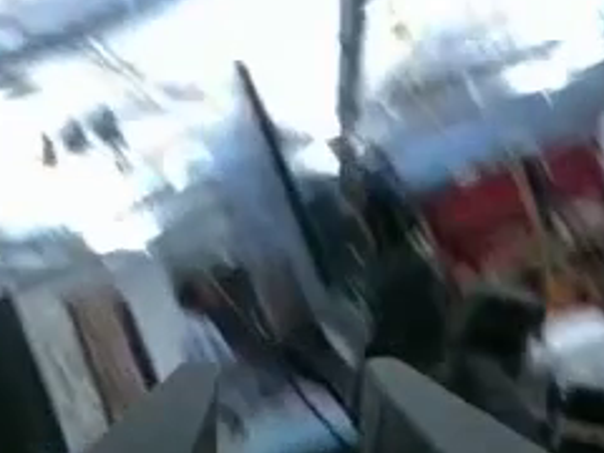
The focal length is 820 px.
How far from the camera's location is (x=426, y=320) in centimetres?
58.3

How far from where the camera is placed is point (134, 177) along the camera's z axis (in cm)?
445.4

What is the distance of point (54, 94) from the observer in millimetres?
4311

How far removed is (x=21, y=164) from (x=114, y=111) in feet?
1.934

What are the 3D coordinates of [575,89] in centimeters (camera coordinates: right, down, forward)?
(148.5, -75.3, 472.4)

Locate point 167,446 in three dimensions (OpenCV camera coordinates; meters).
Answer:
(-0.013, 0.021, 0.076)

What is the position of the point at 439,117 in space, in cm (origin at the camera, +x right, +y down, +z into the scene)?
(73.6, -60.0, 463.6)

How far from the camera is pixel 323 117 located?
464.6 centimetres

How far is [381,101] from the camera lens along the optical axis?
4.582m

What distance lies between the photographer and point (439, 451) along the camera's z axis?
0.078 meters

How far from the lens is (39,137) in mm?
4344

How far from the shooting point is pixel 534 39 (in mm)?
4610

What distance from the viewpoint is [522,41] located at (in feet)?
15.118

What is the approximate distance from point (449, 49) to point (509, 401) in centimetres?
424.0
